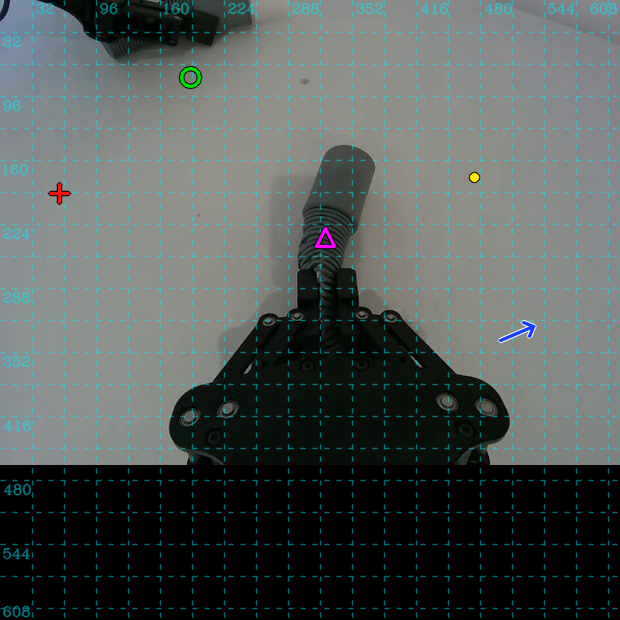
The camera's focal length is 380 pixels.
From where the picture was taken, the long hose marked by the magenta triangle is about 7.0 in away.
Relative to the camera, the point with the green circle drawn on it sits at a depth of 10.0 in.
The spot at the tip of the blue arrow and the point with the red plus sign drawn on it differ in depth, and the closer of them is the spot at the tip of the blue arrow.
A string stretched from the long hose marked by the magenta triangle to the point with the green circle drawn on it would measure 6.2 in.
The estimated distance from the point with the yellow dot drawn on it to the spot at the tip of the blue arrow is 3.5 in.
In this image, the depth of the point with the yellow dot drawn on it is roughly 8.8 in.
